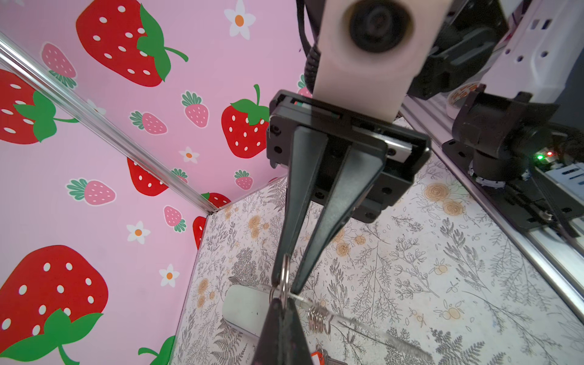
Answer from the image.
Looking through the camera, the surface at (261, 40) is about 47.0 centimeters away.
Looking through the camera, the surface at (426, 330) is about 28.7 centimeters away.
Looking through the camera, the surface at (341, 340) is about 33.4 centimeters away.
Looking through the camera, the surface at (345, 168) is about 11.0 centimeters away.
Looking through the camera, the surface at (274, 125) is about 13.1 centimeters away.
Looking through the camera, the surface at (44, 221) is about 42.7 centimeters away.
